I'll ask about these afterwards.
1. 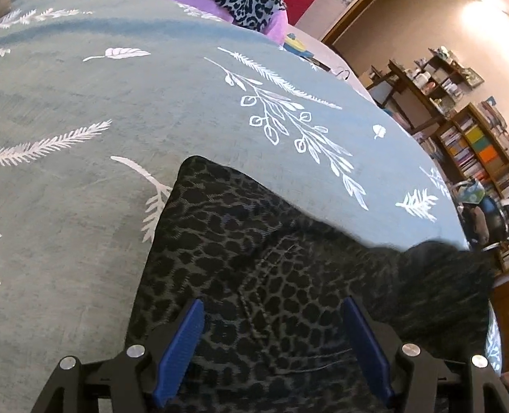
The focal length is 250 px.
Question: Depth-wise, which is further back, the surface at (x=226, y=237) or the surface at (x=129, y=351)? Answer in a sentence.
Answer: Of the surface at (x=226, y=237) and the surface at (x=129, y=351), the more remote from the camera is the surface at (x=226, y=237).

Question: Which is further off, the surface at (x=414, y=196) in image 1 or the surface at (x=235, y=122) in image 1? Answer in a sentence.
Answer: When the surface at (x=414, y=196) in image 1 and the surface at (x=235, y=122) in image 1 are compared by camera distance, the farther is the surface at (x=414, y=196) in image 1.

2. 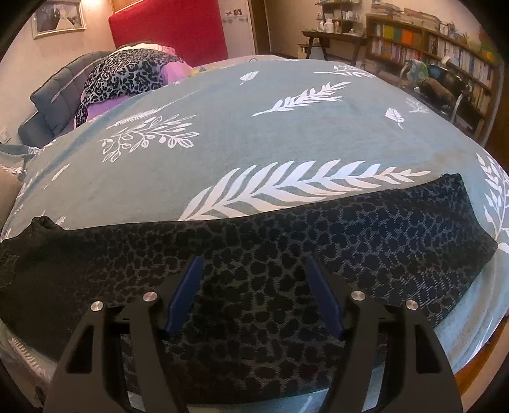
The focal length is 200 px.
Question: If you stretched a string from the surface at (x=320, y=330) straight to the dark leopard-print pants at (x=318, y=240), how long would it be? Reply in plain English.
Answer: Straight-line distance, the surface at (x=320, y=330) to the dark leopard-print pants at (x=318, y=240): 6.2 centimeters.

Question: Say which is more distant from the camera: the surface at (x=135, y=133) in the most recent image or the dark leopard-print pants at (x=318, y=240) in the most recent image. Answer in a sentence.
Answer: Of the surface at (x=135, y=133) in the most recent image and the dark leopard-print pants at (x=318, y=240) in the most recent image, the more distant from the viewpoint is the surface at (x=135, y=133) in the most recent image.

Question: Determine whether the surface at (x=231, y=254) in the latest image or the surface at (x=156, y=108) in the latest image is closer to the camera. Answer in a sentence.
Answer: Between the surface at (x=231, y=254) in the latest image and the surface at (x=156, y=108) in the latest image, the one closer to the camera is the surface at (x=231, y=254) in the latest image.

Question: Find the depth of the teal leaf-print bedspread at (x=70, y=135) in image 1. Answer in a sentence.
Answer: Relative to the camera, the teal leaf-print bedspread at (x=70, y=135) in image 1 sits at a depth of 18.1 centimeters.

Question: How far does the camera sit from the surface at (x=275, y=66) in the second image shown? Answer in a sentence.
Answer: The estimated depth of the surface at (x=275, y=66) in the second image shown from the camera is 50.9 centimeters.

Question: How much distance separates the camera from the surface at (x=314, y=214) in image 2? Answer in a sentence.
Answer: The surface at (x=314, y=214) in image 2 appears at a camera distance of 14.1 centimeters.

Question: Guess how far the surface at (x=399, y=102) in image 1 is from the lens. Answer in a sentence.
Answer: The estimated depth of the surface at (x=399, y=102) in image 1 from the camera is 286.5 centimeters.

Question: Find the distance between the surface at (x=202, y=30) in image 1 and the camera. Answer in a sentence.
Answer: Looking through the camera, the surface at (x=202, y=30) in image 1 is about 41.2 centimeters away.

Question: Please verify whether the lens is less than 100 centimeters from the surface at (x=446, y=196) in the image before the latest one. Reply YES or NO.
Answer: YES

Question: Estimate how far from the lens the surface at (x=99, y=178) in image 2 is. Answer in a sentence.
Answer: The surface at (x=99, y=178) in image 2 is at a depth of 27.6 centimeters.

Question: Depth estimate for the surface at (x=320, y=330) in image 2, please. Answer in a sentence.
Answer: The range from the camera to the surface at (x=320, y=330) in image 2 is 9.3 centimeters.

